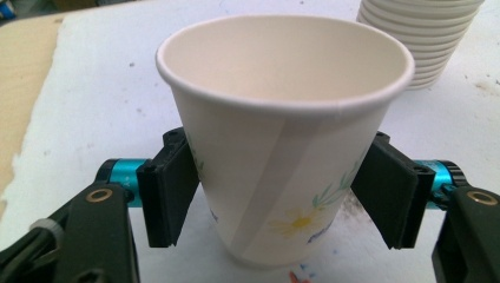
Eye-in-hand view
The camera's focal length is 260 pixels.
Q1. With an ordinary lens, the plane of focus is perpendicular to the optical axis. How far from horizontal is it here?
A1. 42 degrees

